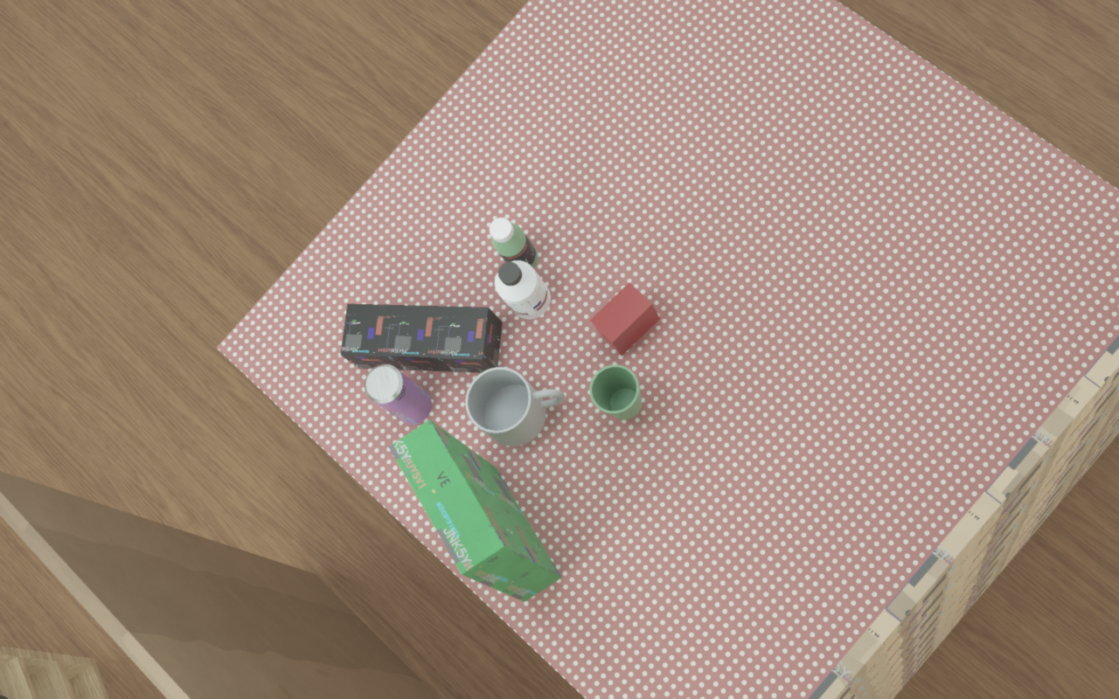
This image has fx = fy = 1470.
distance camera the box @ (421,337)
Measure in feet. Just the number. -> 6.5
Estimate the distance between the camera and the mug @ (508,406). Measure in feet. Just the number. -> 6.6
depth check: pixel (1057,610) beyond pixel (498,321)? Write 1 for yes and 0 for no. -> 1
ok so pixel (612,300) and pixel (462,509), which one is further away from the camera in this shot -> pixel (612,300)
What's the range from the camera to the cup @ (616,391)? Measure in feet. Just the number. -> 6.5
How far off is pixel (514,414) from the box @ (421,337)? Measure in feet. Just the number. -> 0.5
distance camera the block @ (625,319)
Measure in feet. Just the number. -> 6.3
